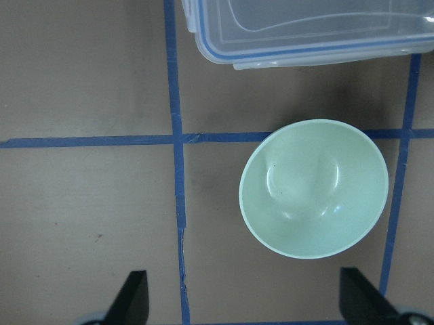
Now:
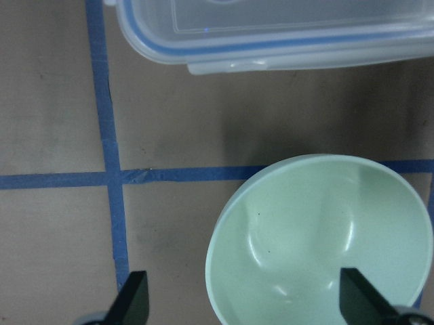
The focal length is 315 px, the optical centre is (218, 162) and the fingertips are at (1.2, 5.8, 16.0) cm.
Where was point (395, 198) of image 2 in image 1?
[365, 153]
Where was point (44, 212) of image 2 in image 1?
[132, 161]
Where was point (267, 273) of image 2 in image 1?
[279, 207]
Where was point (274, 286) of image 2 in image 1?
[284, 216]
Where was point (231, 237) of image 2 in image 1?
[255, 180]
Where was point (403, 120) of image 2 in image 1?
[376, 100]
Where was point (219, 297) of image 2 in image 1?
[248, 218]
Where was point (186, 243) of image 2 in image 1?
[224, 185]
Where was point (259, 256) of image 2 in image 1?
[274, 195]
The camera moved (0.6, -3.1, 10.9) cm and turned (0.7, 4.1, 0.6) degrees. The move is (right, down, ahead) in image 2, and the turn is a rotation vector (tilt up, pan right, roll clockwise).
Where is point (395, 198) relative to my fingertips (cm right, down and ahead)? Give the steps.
Same point in image 1: (365, 153)
Lens distortion: small
Corrected for the turn = (365, 153) rotated by (-0.7, -4.1, -0.6) degrees = (338, 156)
Shift in x = 338 - 395 = -57 px
Pixels from centre = 338 - 218 = 120 px
Depth = (focal length * move right - pixels from centre * move ahead) / shift = (315 * 0.6 - 120 * 10.9) / (-57) = (189 - 1308) / (-57) = -1119 / (-57) = 19.6 cm
Right of the camera = (x - centre x) * depth / focal length = (395 - 218) * 19.6 / 315 = 11.0 cm
Down from the camera = (y - centre y) * depth / focal length = (198 - 162) * 19.6 / 315 = 2.2 cm
From the fingertips = (right, down, depth) - fingertips = (11.0, 2.2, 19.6) - (1.2, 5.8, 16.0) = (9.8, -3.6, 3.6) cm
Between the fingers? no
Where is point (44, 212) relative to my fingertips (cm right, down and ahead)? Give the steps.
Same point in image 1: (132, 161)
Lens distortion: small
Corrected for the turn = (132, 161) rotated by (-0.7, -4.1, -0.6) degrees = (107, 166)
Shift in x = 107 - 44 = 63 px
Pixels from centre = 107 - 218 = -111 px
Depth = (focal length * move right - pixels from centre * move ahead) / shift = (315 * 0.6 - (-111) * 10.9) / 63 = (189 - (-1209.9)) / 63 = 1398.9 / 63 = 22.2 cm
Right of the camera = (x - centre x) * depth / focal length = (44 - 218) * 22.2 / 315 = -12.3 cm
Down from the camera = (y - centre y) * depth / focal length = (212 - 162) * 22.2 / 315 = 3.5 cm
From the fingertips = (right, down, depth) - fingertips = (-12.3, 3.5, 22.2) - (1.2, 5.8, 16.0) = (-13.5, -2.3, 6.2) cm
Between the fingers? no
